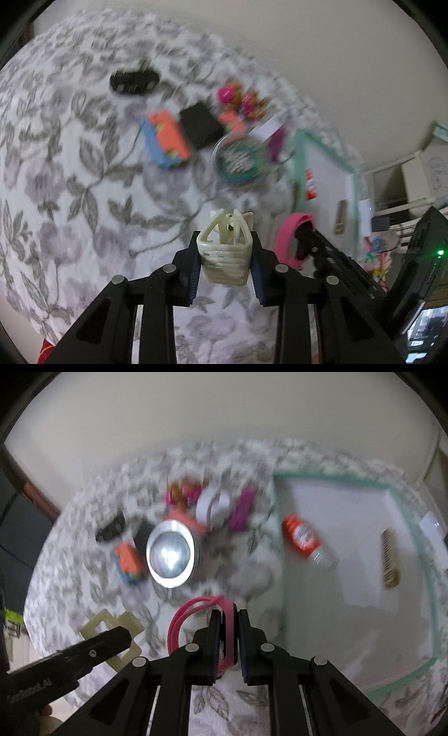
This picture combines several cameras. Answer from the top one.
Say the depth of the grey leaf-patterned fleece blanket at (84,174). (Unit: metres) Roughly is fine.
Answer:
0.15 metres
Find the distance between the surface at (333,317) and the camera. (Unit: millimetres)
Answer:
43 millimetres
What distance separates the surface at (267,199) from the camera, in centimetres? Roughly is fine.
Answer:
25 centimetres
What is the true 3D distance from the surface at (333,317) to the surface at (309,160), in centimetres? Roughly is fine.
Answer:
32 centimetres
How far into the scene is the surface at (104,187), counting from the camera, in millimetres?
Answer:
158 millimetres
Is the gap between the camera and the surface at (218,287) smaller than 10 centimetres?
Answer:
no
